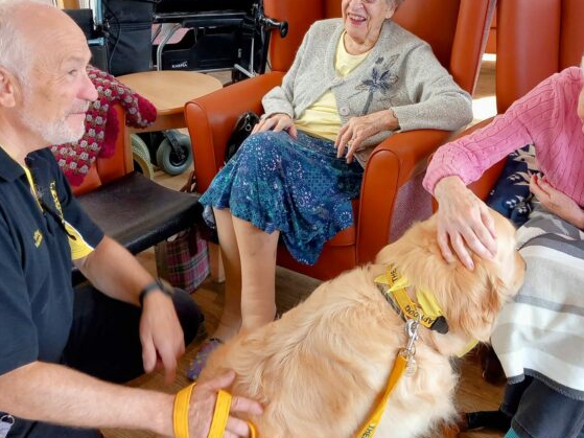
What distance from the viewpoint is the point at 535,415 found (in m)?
1.28

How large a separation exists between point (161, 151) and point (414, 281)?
90.8 inches

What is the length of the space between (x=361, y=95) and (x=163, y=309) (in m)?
1.05

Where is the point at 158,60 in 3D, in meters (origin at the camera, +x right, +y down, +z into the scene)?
(-0.82, -0.98, 3.67)

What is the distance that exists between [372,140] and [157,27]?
3101 millimetres

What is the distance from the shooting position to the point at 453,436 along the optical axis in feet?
5.25

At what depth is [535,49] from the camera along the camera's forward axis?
6.40 feet

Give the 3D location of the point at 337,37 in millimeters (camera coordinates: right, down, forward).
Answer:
(169, -665, 2119)

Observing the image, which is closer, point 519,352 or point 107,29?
point 519,352

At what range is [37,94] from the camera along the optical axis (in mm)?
1001

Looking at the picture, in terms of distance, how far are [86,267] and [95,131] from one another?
0.67 metres

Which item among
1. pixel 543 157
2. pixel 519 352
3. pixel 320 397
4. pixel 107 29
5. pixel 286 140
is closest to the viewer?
pixel 320 397

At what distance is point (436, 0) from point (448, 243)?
1.41 metres

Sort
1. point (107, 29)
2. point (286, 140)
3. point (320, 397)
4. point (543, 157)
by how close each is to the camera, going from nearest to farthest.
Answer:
1. point (320, 397)
2. point (543, 157)
3. point (286, 140)
4. point (107, 29)

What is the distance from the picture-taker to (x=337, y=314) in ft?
3.44

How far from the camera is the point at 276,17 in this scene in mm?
2410

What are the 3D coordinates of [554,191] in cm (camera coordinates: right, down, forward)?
(68, -7, 148)

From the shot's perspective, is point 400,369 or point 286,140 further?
point 286,140

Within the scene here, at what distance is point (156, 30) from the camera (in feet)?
14.2

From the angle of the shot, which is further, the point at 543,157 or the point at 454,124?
the point at 454,124

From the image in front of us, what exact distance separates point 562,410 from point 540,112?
73 cm

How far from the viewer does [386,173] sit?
161 cm

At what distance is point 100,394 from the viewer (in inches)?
38.7
